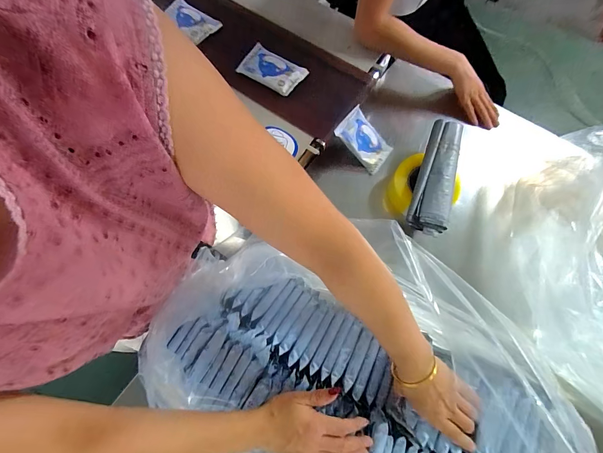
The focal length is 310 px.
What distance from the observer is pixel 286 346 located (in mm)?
541

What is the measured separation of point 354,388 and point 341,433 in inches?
3.89

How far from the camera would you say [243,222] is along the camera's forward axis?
28.2cm

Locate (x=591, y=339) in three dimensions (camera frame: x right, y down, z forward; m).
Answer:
(0.481, 0.188, 0.507)

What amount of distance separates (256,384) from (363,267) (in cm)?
27.4

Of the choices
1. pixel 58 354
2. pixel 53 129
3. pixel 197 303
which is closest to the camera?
pixel 53 129

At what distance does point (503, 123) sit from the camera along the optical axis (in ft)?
2.491

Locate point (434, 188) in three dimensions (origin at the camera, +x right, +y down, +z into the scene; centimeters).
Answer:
(26.7, -7.7, 61.5)

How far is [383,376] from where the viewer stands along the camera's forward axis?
0.522m

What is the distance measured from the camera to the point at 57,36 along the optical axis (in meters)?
0.145

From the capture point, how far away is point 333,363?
534 mm

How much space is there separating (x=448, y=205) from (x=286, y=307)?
37.3 centimetres

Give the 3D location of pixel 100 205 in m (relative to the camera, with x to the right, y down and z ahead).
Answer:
(-0.137, -0.014, 0.208)

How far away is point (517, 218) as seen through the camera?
2.206ft

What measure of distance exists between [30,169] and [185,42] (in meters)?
0.120

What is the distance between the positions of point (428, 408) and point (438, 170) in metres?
0.435

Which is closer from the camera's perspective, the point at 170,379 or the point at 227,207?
the point at 227,207

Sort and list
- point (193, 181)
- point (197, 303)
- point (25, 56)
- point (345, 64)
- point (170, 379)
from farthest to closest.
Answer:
point (345, 64) → point (197, 303) → point (170, 379) → point (193, 181) → point (25, 56)

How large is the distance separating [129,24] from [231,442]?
432 mm

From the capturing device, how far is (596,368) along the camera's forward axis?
1.742 ft

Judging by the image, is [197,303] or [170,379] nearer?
[170,379]

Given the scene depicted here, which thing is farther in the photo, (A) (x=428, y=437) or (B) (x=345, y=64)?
(B) (x=345, y=64)

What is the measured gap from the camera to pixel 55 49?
5.75 inches
